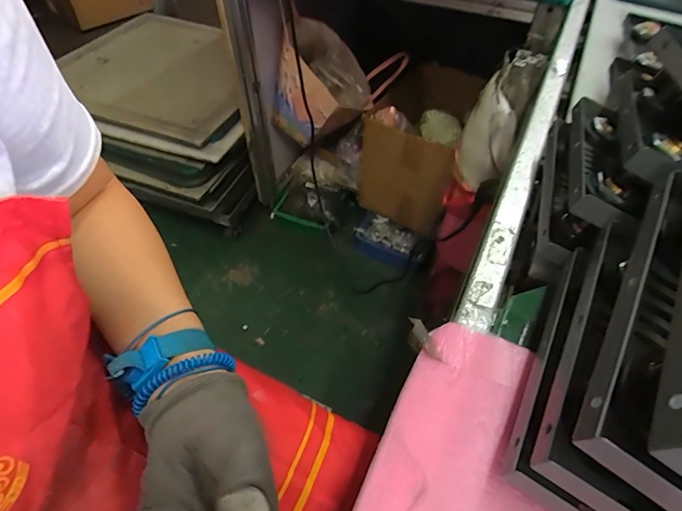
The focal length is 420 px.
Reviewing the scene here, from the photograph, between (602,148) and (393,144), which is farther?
(393,144)

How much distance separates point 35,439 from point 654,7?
0.88 m

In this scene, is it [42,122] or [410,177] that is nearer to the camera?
[42,122]

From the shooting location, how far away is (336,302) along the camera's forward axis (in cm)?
117.2

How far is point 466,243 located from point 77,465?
2.045 ft

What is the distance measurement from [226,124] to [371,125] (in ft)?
1.28

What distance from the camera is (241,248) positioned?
1243 mm

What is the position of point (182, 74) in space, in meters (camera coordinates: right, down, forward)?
(-0.541, -0.622, 1.431)

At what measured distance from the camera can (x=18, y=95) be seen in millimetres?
216

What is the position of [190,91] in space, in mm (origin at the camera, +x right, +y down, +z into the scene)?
(-512, -560, 1423)

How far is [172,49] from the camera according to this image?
145.0 centimetres

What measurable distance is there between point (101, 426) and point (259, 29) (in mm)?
1005

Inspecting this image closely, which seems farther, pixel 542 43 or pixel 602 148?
pixel 542 43

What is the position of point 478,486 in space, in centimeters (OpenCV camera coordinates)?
(6.6, 11.1, 20.0)

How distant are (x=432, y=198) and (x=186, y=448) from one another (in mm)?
837

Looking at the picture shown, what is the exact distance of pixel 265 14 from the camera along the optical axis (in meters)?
1.00

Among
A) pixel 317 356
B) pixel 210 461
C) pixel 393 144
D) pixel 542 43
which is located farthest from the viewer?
pixel 317 356

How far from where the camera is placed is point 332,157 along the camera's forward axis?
131.3cm

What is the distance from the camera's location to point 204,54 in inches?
56.14

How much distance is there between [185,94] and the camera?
1.42 metres

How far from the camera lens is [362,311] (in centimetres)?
113.6

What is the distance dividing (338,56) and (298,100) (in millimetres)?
152

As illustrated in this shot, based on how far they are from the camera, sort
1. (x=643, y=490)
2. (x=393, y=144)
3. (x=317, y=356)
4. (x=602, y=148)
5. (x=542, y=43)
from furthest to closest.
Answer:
1. (x=317, y=356)
2. (x=393, y=144)
3. (x=542, y=43)
4. (x=602, y=148)
5. (x=643, y=490)
